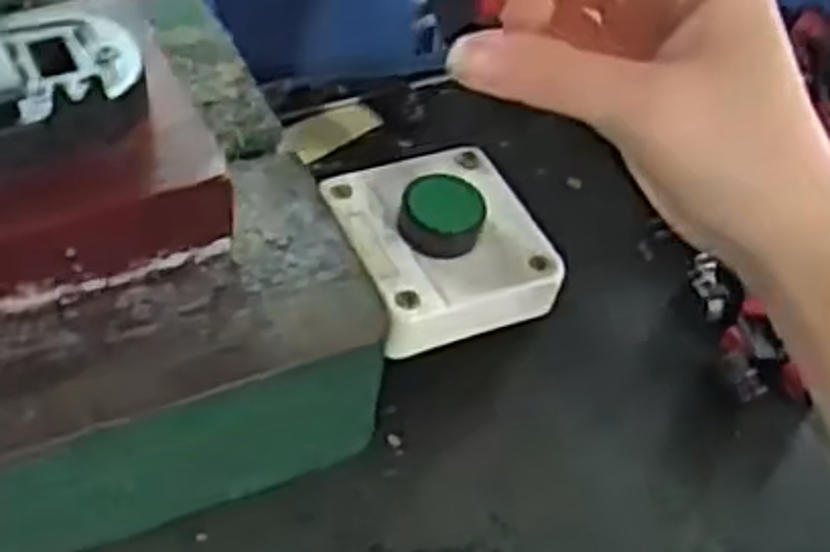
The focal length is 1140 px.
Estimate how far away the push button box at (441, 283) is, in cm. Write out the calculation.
Edge pixels: (320, 183), (552, 308)
True span: about 9.0 cm
Span in pixels = sqrt((552 - 320)^2 + (308 - 183)^2) = 264 px
Depth = focal length * true span / span in pixels = 1140 * 9.0 / 264 = 38.9 cm
